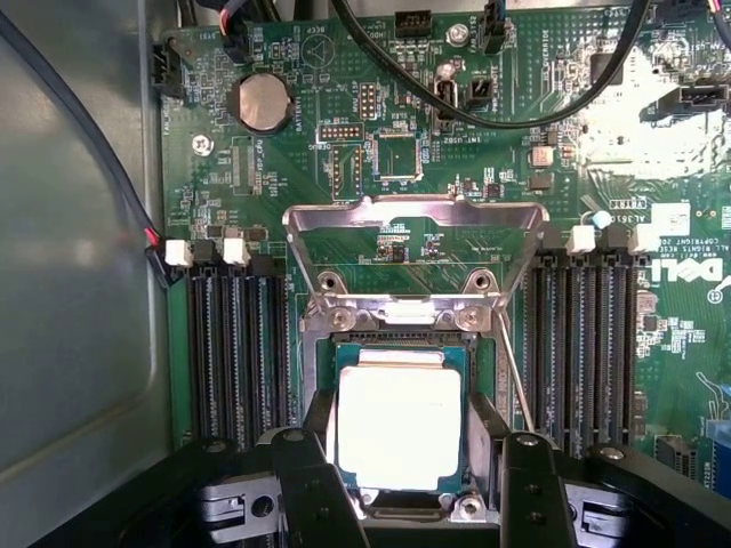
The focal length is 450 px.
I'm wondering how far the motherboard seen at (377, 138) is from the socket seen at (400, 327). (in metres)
Roughly 0.069 m
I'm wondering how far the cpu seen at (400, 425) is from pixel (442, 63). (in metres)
Roughly 0.126 m
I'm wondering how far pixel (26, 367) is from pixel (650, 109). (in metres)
Roughly 0.206 m
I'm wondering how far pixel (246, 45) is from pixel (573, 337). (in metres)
Roughly 0.158 m
